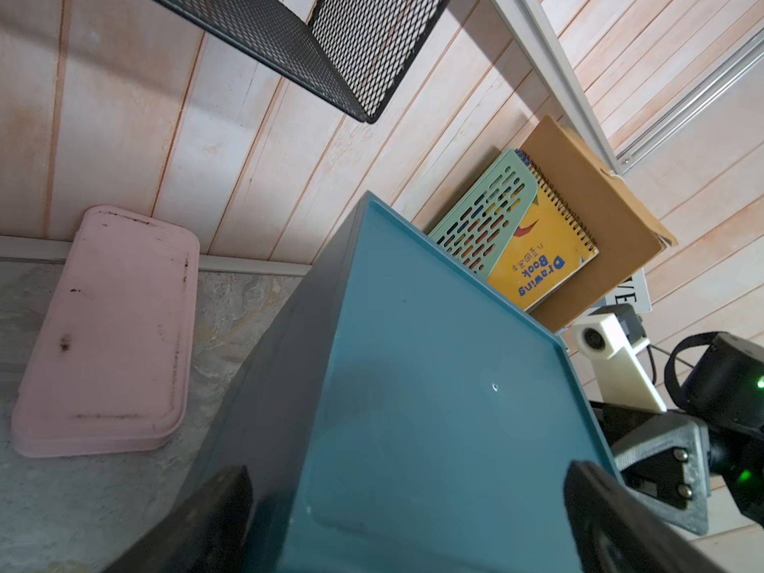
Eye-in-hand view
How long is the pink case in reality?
About 19.9 cm
